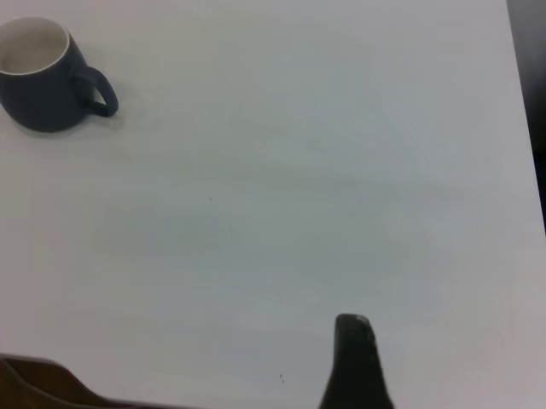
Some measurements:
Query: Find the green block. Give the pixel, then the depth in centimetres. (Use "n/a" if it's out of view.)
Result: n/a
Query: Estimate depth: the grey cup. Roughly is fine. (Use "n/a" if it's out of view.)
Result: 49 centimetres
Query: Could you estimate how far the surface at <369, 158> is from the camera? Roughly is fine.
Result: 56 centimetres
